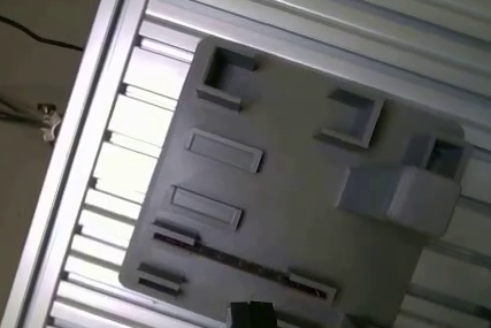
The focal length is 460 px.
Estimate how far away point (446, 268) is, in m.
0.356
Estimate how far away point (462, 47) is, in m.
0.346
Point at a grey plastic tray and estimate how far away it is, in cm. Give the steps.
Position in the image: (242, 222)
Edge pixels: (160, 159), (421, 248)
Span in the image = sqrt((421 - 160)^2 + (248 - 159)^2) = 276 px
Real span ≈ 21.4 cm
Depth = focal length * real span / span in the image = 460 * 21.4 / 276 = 35.7 cm
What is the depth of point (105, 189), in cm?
36.9
